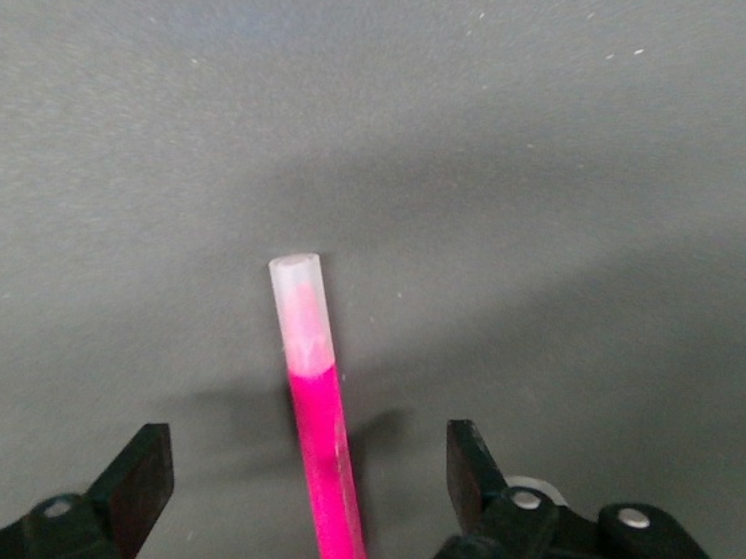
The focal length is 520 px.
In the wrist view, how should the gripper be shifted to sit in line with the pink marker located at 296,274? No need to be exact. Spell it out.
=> left by zero inches, then up by two inches
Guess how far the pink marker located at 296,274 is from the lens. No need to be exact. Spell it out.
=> six inches
